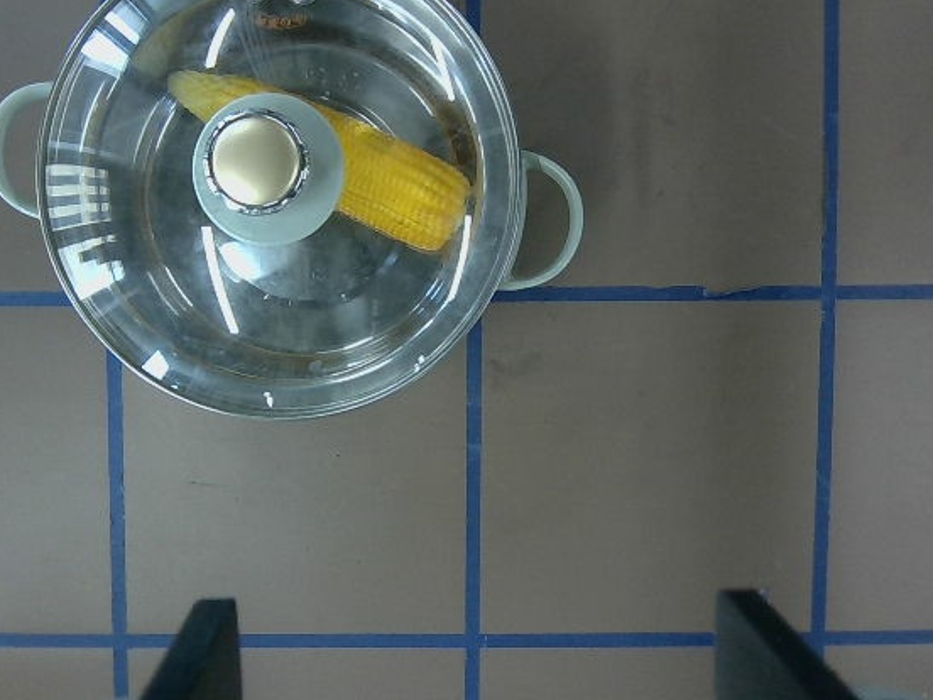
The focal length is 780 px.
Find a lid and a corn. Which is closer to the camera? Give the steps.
Lid: pixel (279, 178), depth ≈ 32.8 cm
Corn: pixel (403, 193), depth ≈ 42.4 cm
Compare the depths: 32.8 < 42.4
Closer to the camera: lid
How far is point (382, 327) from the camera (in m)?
0.436
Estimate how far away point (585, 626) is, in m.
0.535
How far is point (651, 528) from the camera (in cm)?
53.1
